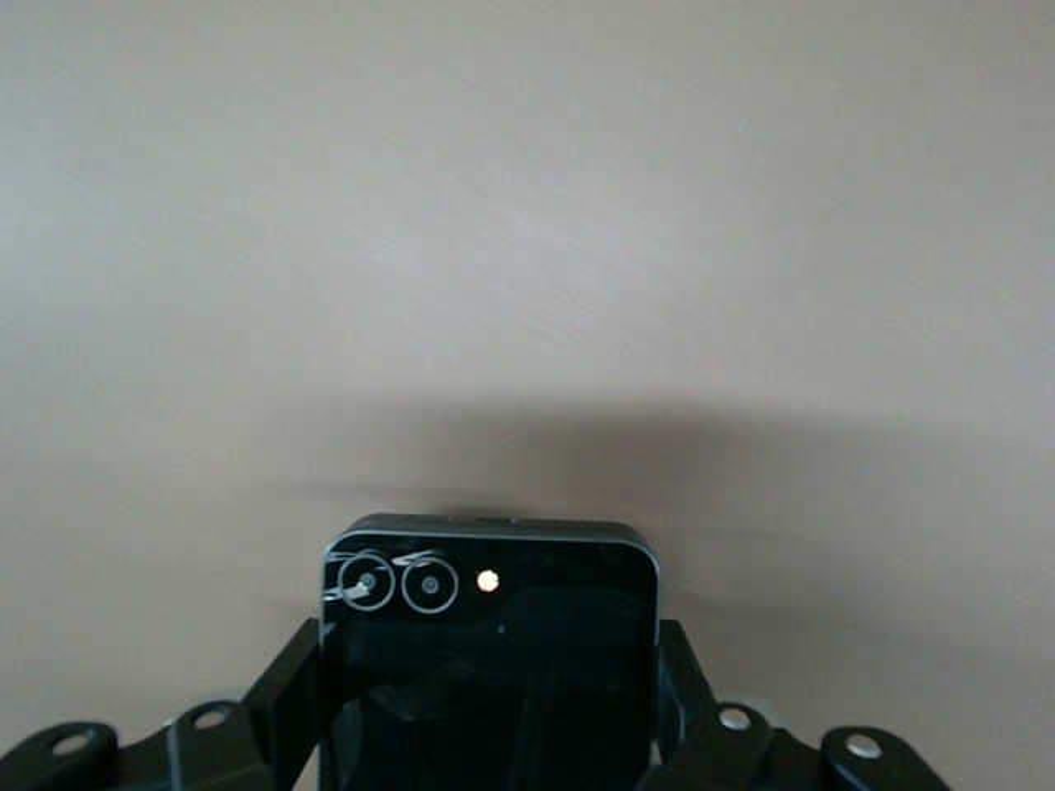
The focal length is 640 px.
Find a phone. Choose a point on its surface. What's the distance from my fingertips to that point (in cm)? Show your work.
Where the fingertips would meet: at (492, 644), depth: about 16.4 cm
Phone: at (488, 643), depth: about 13.2 cm
Ahead = object depth - fingertip depth = 13.2 - 16.4 = -3.2 cm
Right of the fingertips: about 0.1 cm
Down from the fingertips: about -1.2 cm
Distance = sqrt(ahead^2 + right^2 + down^2) = sqrt((-3.2)^2 + 0.1^2 + (-1.2)^2) = 3.4 cm
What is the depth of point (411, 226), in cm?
18.1
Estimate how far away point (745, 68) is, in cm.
17.1
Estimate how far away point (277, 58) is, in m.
0.18
